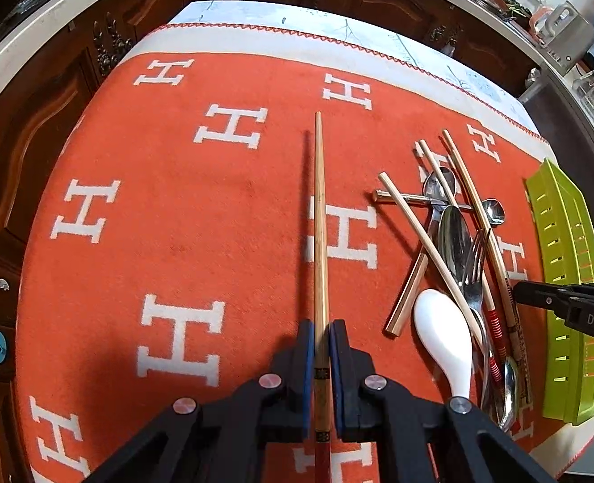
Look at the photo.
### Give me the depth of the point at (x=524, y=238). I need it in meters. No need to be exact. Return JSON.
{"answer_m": 0.21}

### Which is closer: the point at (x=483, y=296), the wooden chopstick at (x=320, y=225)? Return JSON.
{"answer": "wooden chopstick at (x=320, y=225)"}

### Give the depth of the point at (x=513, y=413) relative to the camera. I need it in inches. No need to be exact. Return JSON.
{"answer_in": 5}

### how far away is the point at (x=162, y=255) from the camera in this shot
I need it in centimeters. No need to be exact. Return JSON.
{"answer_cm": 14}

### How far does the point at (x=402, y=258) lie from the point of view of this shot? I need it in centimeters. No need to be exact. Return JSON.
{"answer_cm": 17}

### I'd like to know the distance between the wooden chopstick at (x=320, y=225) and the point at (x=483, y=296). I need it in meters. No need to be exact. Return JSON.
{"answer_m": 0.14}

